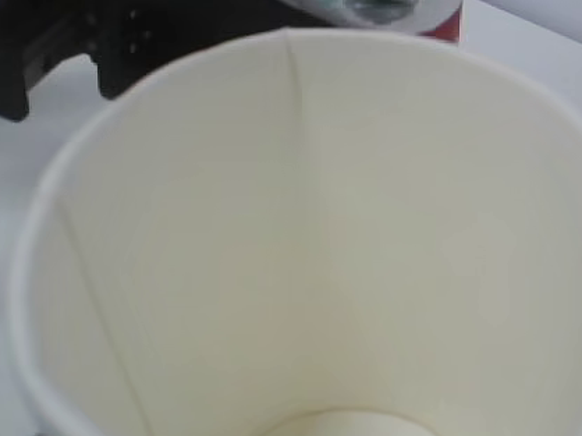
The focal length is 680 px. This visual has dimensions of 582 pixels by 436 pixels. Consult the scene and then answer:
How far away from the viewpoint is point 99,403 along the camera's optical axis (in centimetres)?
8.5

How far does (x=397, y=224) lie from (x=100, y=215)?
46 mm

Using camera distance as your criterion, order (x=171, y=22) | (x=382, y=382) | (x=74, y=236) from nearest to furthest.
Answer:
(x=74, y=236) < (x=382, y=382) < (x=171, y=22)

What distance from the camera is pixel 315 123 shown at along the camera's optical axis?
0.100 meters

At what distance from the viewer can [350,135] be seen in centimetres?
10.1

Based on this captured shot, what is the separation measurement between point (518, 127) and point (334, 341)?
61 millimetres

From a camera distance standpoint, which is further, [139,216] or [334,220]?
[334,220]

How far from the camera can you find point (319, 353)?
13.1 cm

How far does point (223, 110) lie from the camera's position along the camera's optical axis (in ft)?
0.310

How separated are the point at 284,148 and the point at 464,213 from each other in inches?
1.10

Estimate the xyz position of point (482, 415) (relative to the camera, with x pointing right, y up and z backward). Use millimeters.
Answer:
(33, -34, -116)

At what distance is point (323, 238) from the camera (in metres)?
0.114

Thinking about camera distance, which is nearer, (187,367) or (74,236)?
(74,236)

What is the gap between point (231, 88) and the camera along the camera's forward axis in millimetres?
94

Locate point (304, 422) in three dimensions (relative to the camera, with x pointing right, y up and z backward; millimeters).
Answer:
(3, -42, -140)

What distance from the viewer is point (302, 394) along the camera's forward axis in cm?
13.8

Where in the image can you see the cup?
(334, 323)
